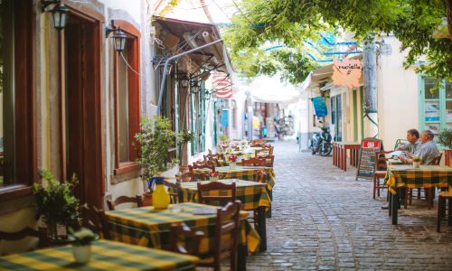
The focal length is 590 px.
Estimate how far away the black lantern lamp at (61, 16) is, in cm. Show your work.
Edges: (62, 3), (57, 29)
True size ≈ 29.4 cm
Size in the image = √((62 − 57)² + (29 − 3)²) = 26 px
Depth = focal length × true size / size in the image = 590 × 29.4 / 26 = 667.2 cm
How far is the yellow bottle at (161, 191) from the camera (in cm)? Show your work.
Edges: (161, 176), (160, 209)
True size ≈ 30.3 cm
Size in the image = √((161 − 160)² + (209 − 176)²) = 33 px
Depth = focal length × true size / size in the image = 590 × 30.3 / 33 = 541.7 cm
